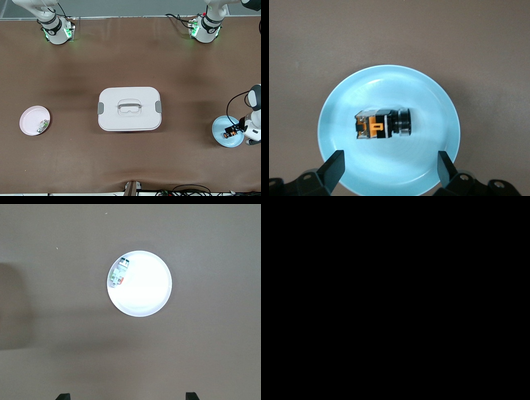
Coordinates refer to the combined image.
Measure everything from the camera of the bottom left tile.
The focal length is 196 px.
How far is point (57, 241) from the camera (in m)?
0.540
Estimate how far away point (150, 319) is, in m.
0.592
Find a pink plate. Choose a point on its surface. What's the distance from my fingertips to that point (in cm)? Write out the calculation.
Where the fingertips would meet: at (128, 396), depth: about 16.4 cm
Pink plate: at (150, 296), depth: about 57.5 cm
Ahead = object depth - fingertip depth = 57.5 - 16.4 = 41.1 cm
Right of the fingertips: about 3.8 cm
Down from the fingertips: about -14.4 cm
Straight-line distance = sqrt(ahead^2 + right^2 + down^2) = sqrt(41.1^2 + 3.8^2 + (-14.4)^2) = 43.7 cm
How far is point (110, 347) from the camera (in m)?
0.609
